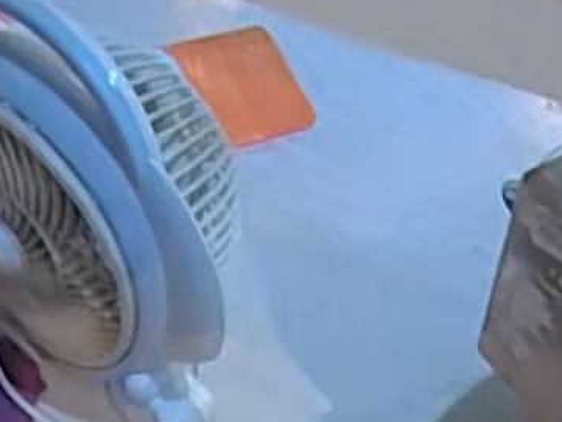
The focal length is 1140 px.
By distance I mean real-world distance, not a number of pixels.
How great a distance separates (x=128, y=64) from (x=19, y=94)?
59 millimetres

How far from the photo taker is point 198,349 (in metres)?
0.640

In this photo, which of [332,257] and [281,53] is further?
[281,53]

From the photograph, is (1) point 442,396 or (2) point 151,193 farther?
(1) point 442,396

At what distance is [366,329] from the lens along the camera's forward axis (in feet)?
2.533

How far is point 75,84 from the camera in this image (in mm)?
621

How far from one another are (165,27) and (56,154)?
0.413m

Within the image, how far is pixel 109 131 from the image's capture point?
618 millimetres

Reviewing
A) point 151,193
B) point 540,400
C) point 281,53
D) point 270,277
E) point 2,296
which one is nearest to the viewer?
point 540,400

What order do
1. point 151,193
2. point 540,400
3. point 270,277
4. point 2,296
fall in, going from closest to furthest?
1. point 540,400
2. point 151,193
3. point 2,296
4. point 270,277

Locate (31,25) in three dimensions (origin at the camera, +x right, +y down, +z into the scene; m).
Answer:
(-0.126, -0.094, 0.612)

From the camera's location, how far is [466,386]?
739mm

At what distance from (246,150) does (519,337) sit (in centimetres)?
51.9

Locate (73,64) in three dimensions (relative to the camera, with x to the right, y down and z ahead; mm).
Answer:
(-107, -75, 617)

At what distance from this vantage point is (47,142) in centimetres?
62.9

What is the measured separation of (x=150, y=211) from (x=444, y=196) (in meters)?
0.284

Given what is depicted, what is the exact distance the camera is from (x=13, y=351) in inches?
29.43

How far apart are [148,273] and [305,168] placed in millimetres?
276

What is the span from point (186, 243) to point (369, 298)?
203mm

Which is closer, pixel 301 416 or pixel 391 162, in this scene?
pixel 301 416

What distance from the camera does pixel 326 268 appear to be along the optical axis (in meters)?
0.808

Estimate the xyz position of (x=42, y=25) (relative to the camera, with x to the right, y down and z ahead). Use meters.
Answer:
(-0.120, -0.093, 0.608)

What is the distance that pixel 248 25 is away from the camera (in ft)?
3.250
